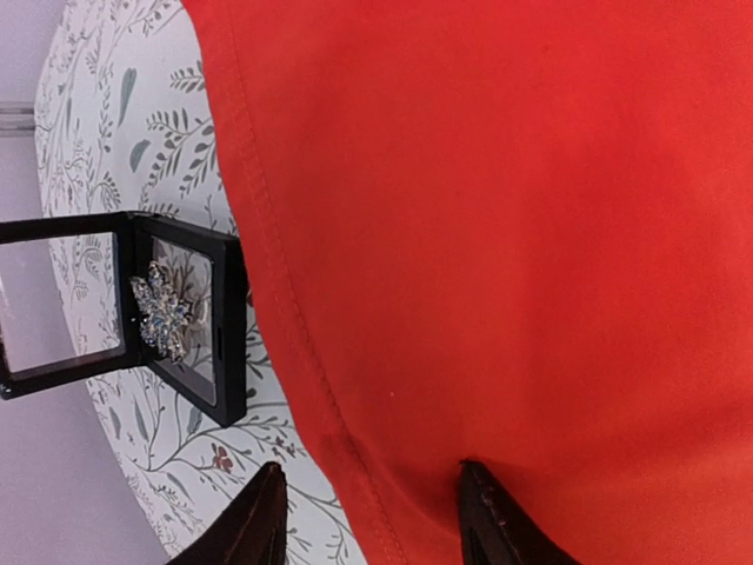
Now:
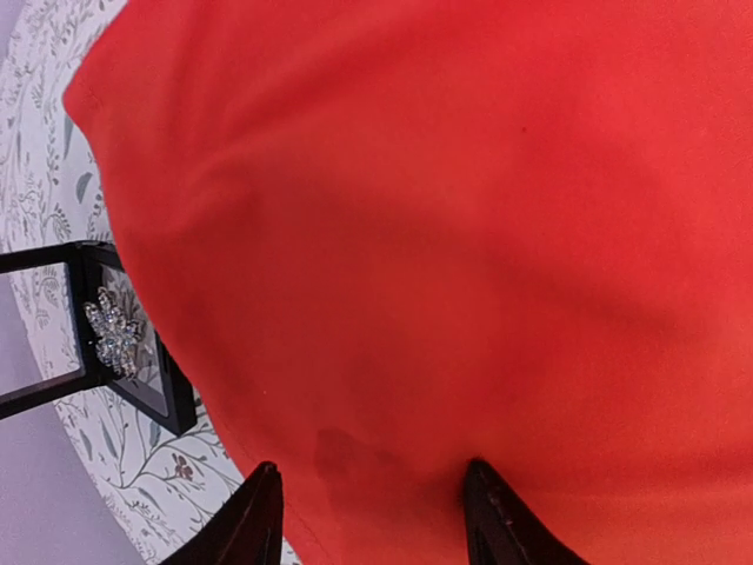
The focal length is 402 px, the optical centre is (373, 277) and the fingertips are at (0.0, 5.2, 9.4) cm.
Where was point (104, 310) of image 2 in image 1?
[155, 286]
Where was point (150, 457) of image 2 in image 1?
[185, 443]
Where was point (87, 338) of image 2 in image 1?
[131, 314]
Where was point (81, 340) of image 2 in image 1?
[124, 317]
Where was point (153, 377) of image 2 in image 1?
[201, 361]
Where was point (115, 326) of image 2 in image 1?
[166, 304]
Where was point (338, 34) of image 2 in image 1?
out of view
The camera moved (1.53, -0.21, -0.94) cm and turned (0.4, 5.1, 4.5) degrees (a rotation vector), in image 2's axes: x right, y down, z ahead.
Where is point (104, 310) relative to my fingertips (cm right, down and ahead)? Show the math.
Match in image 1: (155, 286)
Lens distortion: too large to triangulate
Estimated depth ≈ 13.8 cm
Right of the camera ≈ -10.9 cm
Down from the camera ≈ 1.4 cm
Offset = (right, down, depth) - fingertips = (-10.9, 1.4, 13.8) - (0.0, 5.2, 9.4) = (-10.9, -3.8, 4.4) cm
Between the fingers? no
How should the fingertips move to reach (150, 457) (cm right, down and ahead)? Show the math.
Match in image 1: (185, 443)
Lens distortion: too large to triangulate
Estimated depth ≈ 17.6 cm
Right of the camera ≈ -11.8 cm
Down from the camera ≈ 9.6 cm
Offset = (right, down, depth) - fingertips = (-11.8, 9.6, 17.6) - (0.0, 5.2, 9.4) = (-11.8, 4.4, 8.2) cm
Between the fingers? no
